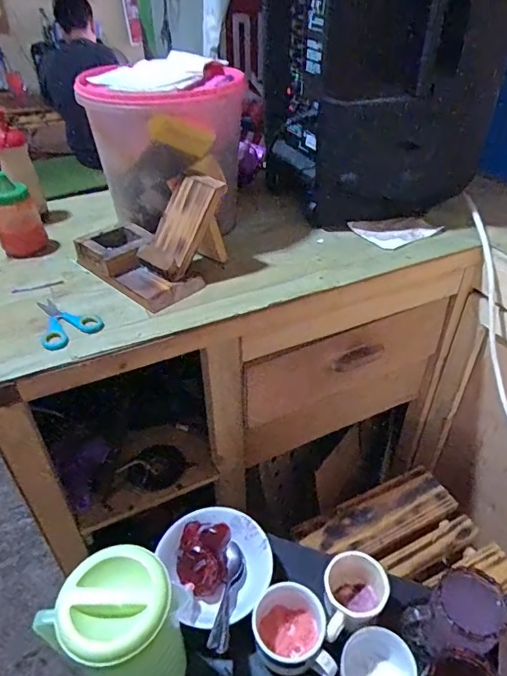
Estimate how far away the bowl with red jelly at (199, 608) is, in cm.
64.8
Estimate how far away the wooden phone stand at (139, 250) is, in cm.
70.9
